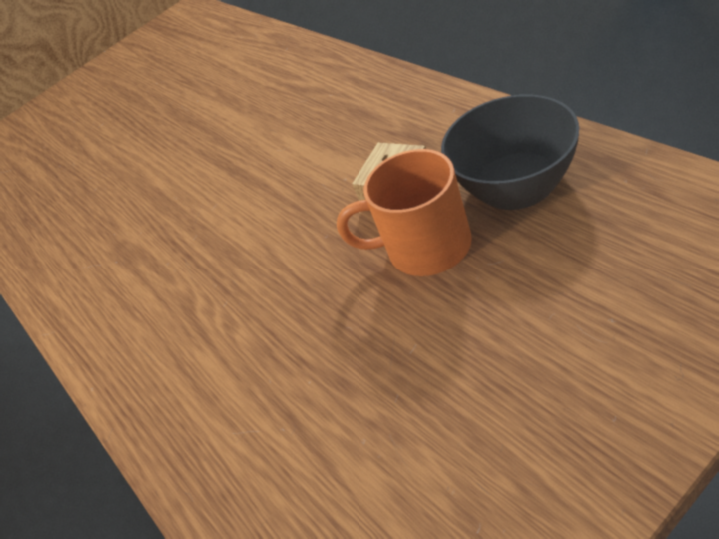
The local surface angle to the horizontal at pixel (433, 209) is 90°.
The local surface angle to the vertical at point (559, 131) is 23°.
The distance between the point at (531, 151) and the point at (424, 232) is 177 mm.
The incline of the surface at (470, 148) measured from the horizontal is 64°.
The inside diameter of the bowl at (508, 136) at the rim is 121 mm.
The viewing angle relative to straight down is 45°.
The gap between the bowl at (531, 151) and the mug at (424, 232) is 5 mm.
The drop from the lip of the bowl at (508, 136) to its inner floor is 53 mm.
